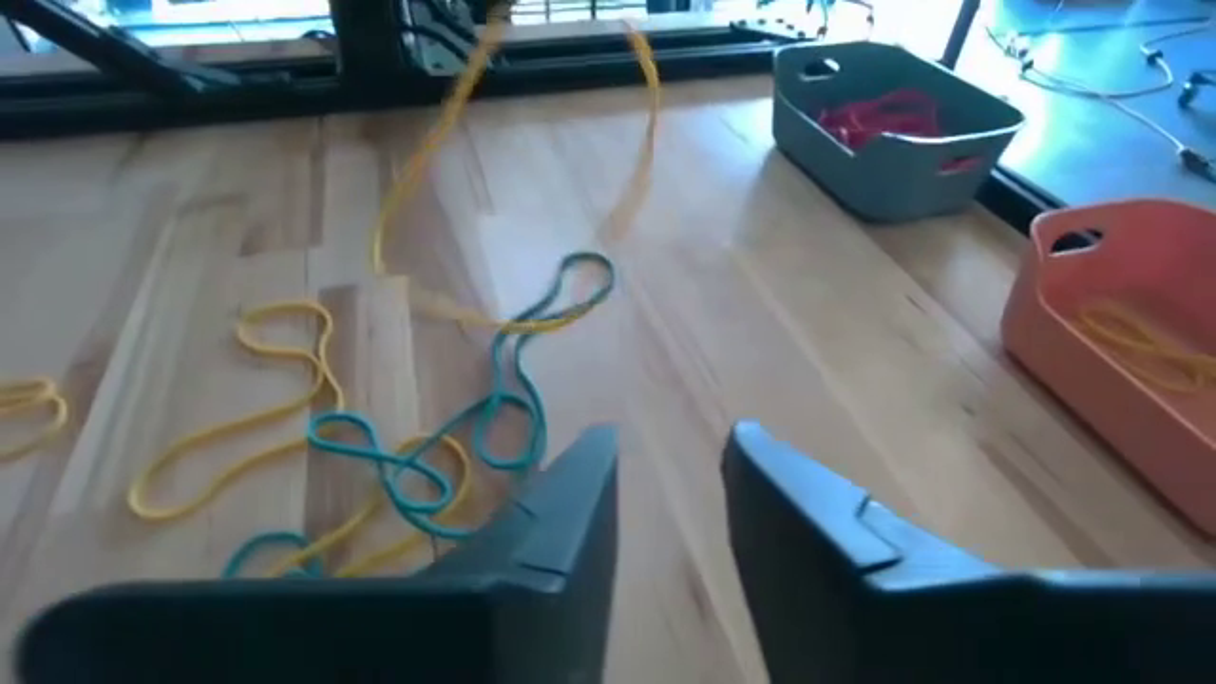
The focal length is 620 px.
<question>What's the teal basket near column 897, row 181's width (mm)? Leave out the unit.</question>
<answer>156</answer>
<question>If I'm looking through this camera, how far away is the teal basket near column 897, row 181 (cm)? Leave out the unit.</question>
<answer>35.2</answer>
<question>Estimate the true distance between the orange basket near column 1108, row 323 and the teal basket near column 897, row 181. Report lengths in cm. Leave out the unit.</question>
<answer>12.8</answer>
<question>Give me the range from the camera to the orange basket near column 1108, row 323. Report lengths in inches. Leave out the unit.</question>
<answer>12.0</answer>
